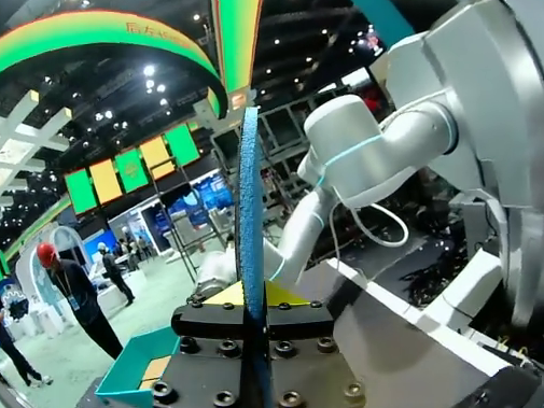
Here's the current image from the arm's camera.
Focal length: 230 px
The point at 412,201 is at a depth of 2.66 meters.
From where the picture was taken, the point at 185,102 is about 6.09 meters away.
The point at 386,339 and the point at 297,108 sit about 2.36 meters from each other.
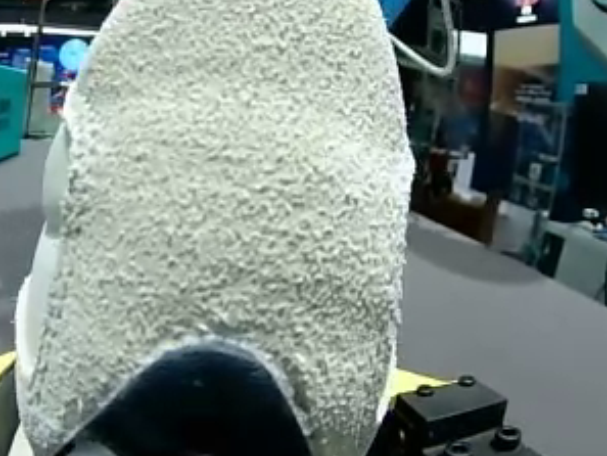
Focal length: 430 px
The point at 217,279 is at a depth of 0.06 meters.
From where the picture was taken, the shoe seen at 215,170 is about 0.06 meters away.
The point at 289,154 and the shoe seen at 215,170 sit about 0.01 meters from each other.
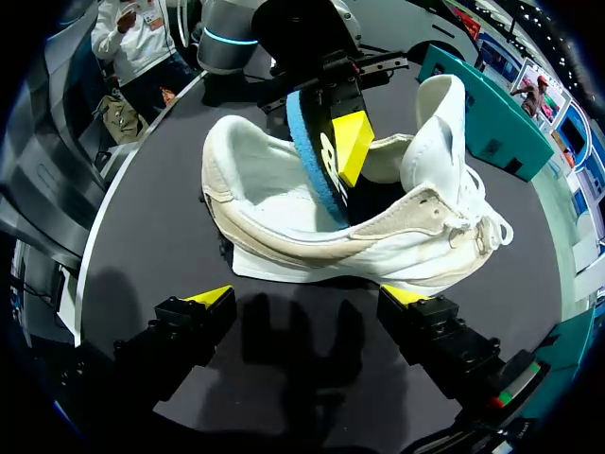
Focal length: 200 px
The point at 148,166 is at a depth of 0.23 meters.
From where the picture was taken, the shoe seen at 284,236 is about 0.10 meters away.
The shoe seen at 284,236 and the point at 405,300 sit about 0.07 meters from each other.
